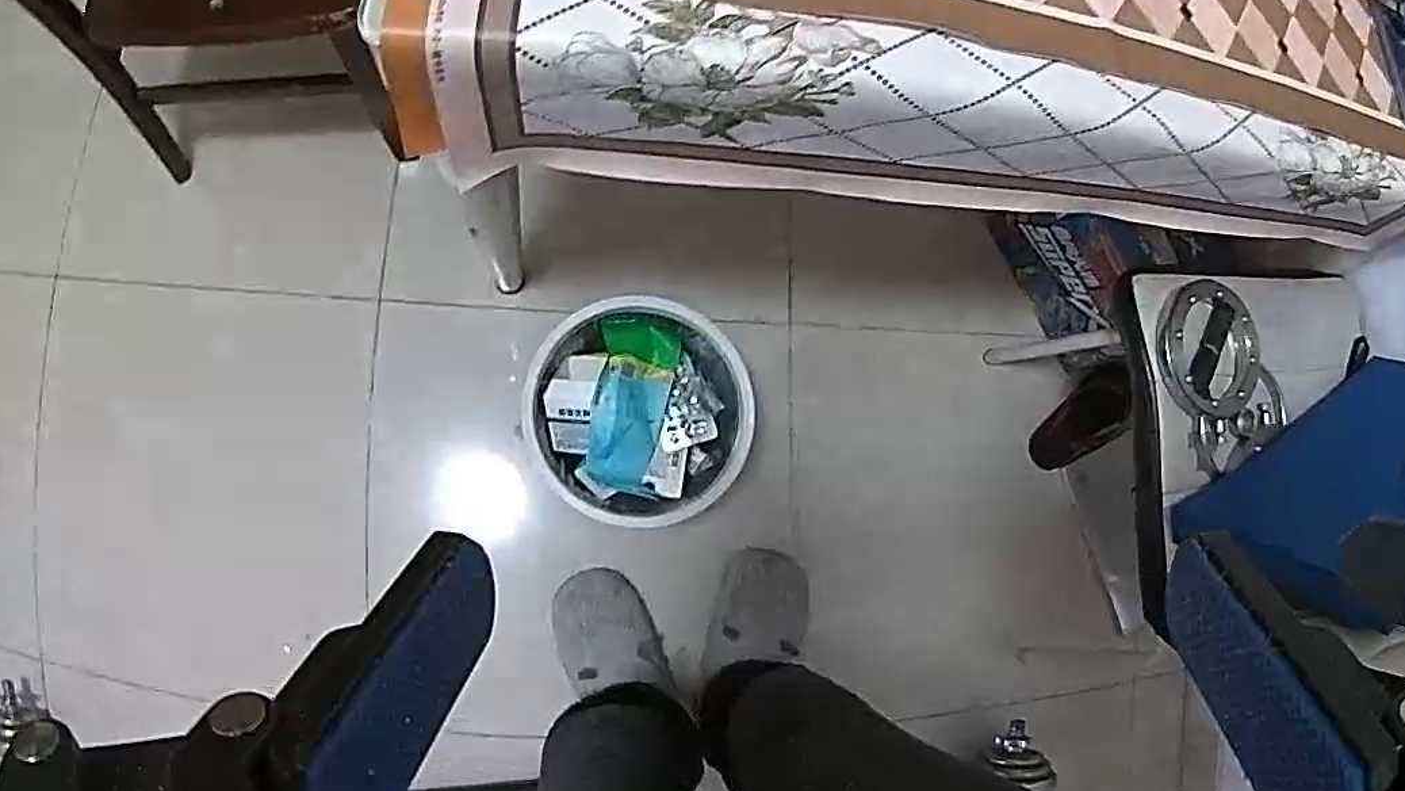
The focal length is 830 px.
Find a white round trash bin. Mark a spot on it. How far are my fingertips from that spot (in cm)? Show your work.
Where the fingertips would meet: pixel (822, 513), depth: about 13.1 cm
White round trash bin: pixel (709, 346), depth: about 91.2 cm
Forward = object depth - fingertip depth = 91.2 - 13.1 = 78.1 cm
Right of the fingertips: about -12.6 cm
Down from the fingertips: about 1.9 cm
Distance = sqrt(forward^2 + right^2 + down^2) = sqrt(78.1^2 + (-12.6)^2 + 1.9^2) = 79.1 cm
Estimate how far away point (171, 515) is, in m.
0.87
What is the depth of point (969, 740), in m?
1.14
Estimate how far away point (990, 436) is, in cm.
127.4
